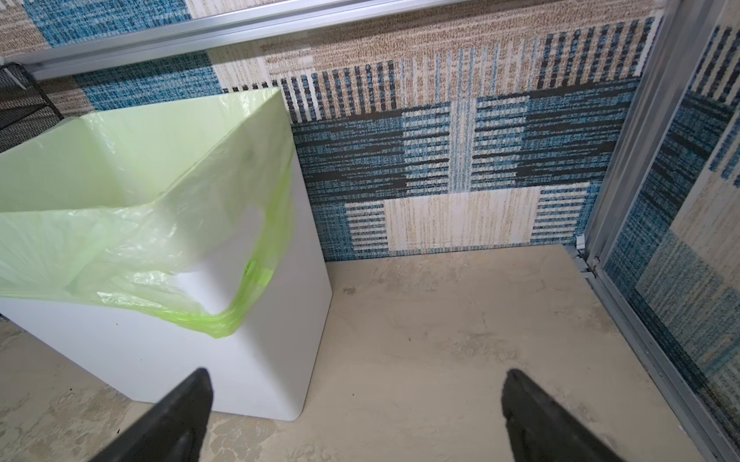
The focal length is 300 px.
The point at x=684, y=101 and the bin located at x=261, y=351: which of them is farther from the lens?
point at x=684, y=101

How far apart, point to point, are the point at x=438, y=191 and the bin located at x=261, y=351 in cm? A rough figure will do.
35

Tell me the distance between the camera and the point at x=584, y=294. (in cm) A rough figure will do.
45

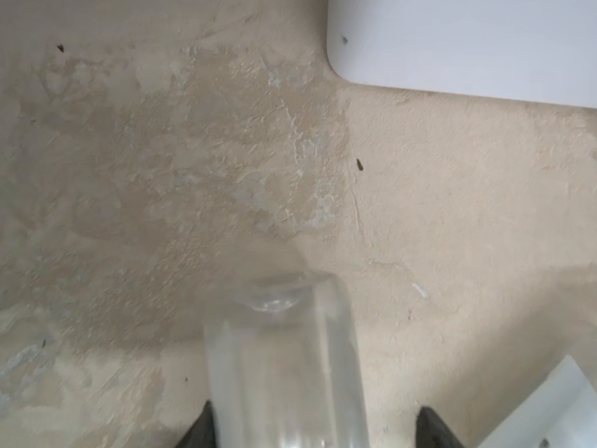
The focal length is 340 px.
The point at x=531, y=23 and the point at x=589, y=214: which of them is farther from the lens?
point at x=589, y=214

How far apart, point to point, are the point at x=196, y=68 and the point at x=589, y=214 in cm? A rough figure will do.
20

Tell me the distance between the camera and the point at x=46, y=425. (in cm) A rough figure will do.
14

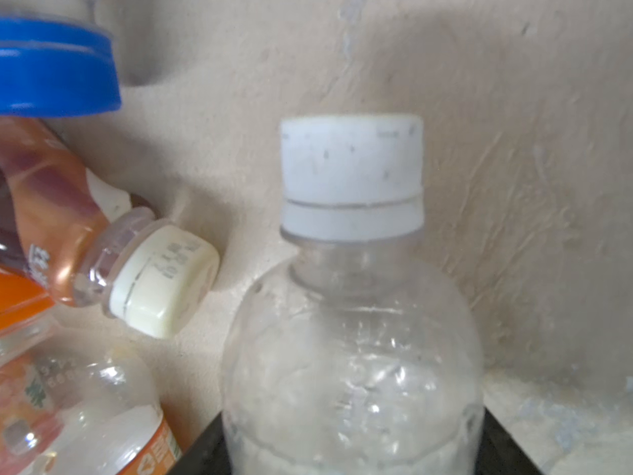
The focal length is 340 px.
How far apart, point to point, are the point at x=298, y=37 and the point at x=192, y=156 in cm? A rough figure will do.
5

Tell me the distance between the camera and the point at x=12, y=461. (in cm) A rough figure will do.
12

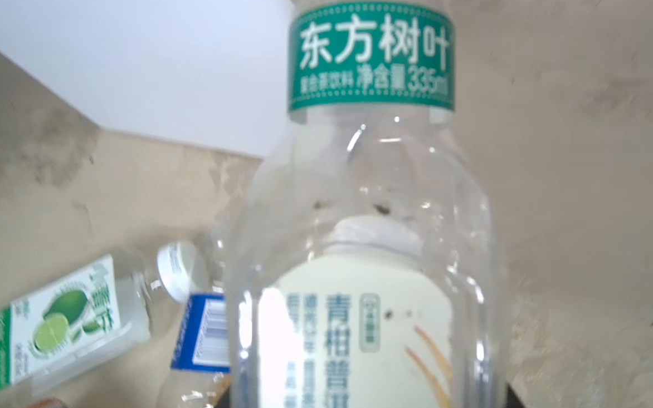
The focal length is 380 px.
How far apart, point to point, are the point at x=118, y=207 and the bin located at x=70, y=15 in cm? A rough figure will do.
17

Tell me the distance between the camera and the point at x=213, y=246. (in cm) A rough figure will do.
33

